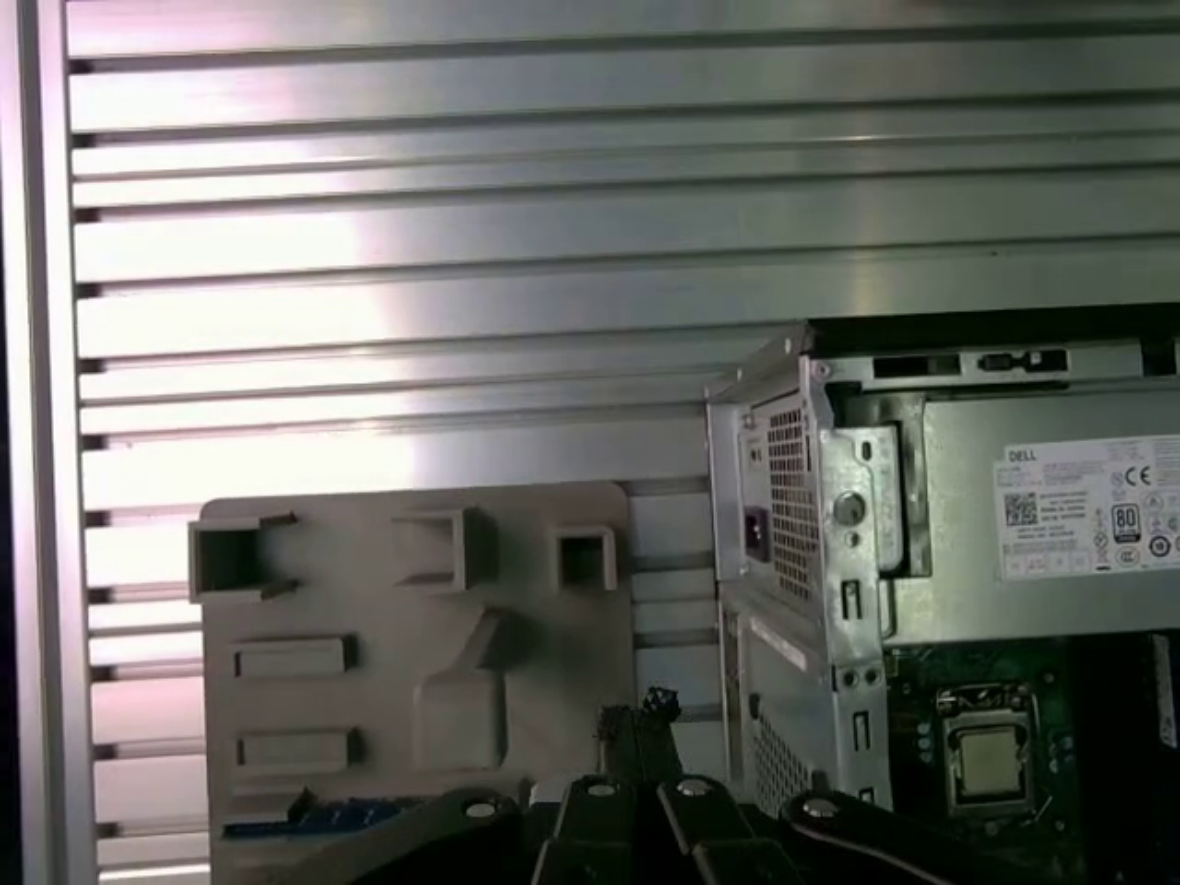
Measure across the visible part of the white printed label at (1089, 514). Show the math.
Real span ≈ 4.2 cm
Opposite edges: (1084, 441), (1093, 573)
Apparent span = sqrt((1093 - 1084)^2 + (573 - 441)^2) = 132 px
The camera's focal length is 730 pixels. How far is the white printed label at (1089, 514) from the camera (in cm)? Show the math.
Distance from the camera = focal length * real span / apparent span = 730 * 4.2 / 132 = 23.2 cm
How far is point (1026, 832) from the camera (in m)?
0.367
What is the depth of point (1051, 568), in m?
0.229
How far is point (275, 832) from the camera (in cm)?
34.2
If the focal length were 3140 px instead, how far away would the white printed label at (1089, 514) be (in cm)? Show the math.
Distance from the camera = focal length * real span / apparent span = 3140 * 4.2 / 132 = 99.9 cm
